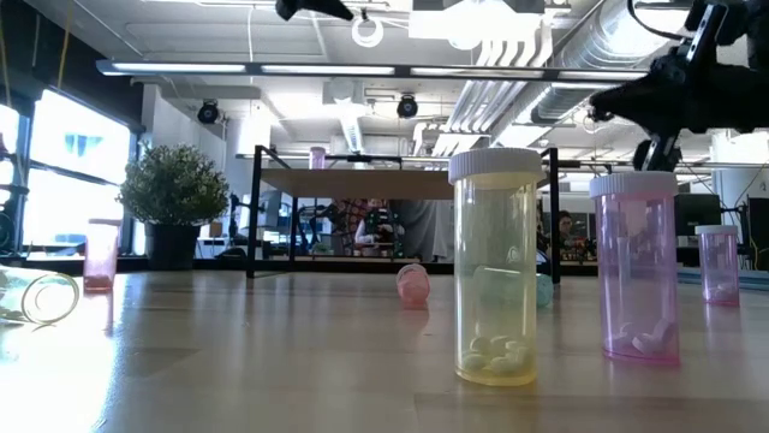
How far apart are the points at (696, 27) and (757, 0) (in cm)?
8.4
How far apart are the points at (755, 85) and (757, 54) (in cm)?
6.2
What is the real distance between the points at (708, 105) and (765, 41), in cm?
9.5
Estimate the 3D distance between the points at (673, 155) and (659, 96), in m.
0.08
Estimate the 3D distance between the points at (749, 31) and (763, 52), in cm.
3.1
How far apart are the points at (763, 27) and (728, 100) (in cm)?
9.6
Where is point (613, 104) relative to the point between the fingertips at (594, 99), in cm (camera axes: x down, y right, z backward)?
0.8, 1.4, 1.0
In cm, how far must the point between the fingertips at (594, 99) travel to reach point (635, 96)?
3.6
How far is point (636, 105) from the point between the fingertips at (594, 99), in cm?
4.1
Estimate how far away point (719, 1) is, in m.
0.33
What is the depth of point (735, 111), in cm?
37.3
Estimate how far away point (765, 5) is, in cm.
38.7
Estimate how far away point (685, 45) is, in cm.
41.7
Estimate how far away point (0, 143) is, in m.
0.41
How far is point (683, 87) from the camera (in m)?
0.36
